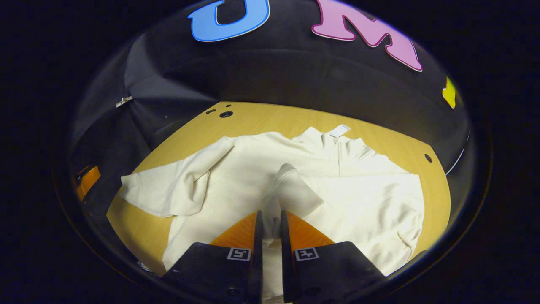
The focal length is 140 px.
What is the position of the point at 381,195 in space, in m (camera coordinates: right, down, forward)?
(0.236, 0.096, 0.206)

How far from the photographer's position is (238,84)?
49.0cm

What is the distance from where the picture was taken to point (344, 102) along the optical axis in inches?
17.02

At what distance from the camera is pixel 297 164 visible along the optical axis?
29.5cm

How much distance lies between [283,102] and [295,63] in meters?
0.210

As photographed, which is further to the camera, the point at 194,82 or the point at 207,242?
the point at 194,82

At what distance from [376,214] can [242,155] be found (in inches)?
13.01

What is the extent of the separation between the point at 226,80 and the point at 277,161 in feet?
1.519

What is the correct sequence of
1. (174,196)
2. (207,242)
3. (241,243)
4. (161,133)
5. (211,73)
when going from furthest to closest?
1. (161,133)
2. (211,73)
3. (174,196)
4. (207,242)
5. (241,243)

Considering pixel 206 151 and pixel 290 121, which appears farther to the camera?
pixel 290 121

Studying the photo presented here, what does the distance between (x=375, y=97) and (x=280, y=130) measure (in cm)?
39.7

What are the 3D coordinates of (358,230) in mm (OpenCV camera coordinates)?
(152, 146, 162)

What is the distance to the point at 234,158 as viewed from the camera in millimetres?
314

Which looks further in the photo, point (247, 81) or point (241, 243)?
point (247, 81)

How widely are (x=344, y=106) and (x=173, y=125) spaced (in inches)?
31.72

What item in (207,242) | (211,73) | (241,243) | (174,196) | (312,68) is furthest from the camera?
(211,73)

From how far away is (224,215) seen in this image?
194 mm

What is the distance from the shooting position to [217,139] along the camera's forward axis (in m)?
0.428

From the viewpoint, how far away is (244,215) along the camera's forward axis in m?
0.198

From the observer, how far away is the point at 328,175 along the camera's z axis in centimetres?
26.6

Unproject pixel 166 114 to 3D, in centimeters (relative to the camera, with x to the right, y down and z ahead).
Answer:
(-52.6, -23.8, 51.1)

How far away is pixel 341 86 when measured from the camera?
376 mm

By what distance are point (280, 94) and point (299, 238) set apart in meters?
0.540
